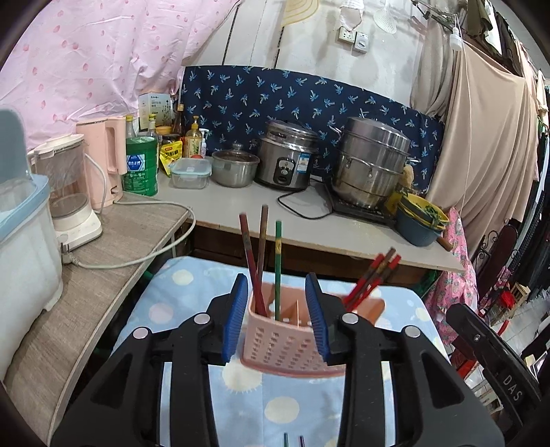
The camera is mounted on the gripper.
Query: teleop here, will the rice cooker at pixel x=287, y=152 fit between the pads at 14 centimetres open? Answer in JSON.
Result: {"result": false}
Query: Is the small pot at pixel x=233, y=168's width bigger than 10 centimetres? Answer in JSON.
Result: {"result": true}
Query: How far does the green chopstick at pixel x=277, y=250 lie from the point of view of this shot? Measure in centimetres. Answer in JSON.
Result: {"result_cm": 24.3}
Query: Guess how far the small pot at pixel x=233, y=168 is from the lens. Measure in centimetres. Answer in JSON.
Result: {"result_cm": 74.3}
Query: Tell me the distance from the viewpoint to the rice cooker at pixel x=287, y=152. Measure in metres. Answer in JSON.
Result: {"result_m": 0.756}
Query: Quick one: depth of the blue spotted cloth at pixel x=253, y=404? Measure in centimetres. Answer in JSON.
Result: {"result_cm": 22.0}
